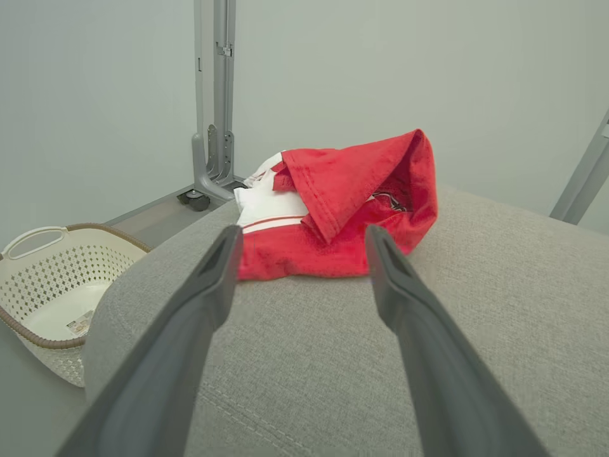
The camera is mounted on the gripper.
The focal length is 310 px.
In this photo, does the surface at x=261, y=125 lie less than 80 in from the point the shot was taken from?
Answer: yes
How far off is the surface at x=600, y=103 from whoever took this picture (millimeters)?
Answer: 631 mm
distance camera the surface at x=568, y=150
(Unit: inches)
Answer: 27.2 in
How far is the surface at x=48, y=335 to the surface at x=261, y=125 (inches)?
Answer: 30.6 in
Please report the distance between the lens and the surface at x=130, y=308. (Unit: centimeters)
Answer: 27.0 cm
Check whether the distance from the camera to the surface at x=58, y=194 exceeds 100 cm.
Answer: no
